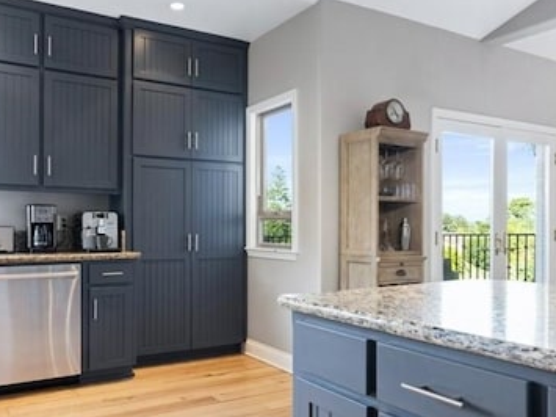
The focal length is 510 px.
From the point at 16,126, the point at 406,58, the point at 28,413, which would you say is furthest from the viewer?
the point at 406,58

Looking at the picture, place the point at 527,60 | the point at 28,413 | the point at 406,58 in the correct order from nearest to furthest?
1. the point at 28,413
2. the point at 406,58
3. the point at 527,60

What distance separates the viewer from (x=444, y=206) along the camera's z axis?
4.52m

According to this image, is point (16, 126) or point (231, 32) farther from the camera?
point (231, 32)

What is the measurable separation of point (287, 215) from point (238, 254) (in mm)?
601

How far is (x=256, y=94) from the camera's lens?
447 centimetres

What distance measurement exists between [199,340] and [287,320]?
0.79 metres

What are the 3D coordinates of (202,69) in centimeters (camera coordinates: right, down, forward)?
(-65, -118, 434)

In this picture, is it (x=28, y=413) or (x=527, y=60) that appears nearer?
(x=28, y=413)

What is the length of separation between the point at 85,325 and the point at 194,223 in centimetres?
124

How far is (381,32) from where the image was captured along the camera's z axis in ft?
13.5

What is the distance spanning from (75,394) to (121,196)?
1.52 meters

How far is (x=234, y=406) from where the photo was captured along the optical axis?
10.4ft

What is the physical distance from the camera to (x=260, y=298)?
4327mm

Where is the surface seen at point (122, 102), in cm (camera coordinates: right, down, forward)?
(-123, -84, 395)

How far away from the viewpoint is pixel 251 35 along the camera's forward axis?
4.42m

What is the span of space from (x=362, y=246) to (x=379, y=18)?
180 cm

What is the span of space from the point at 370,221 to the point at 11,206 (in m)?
2.68

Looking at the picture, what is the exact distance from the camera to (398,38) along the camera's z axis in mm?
4246

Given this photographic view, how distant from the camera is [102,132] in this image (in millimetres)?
3871

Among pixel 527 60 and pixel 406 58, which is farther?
pixel 527 60

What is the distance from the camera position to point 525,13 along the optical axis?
465 centimetres

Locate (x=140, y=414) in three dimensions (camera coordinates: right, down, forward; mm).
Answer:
(-831, 1243, 2955)
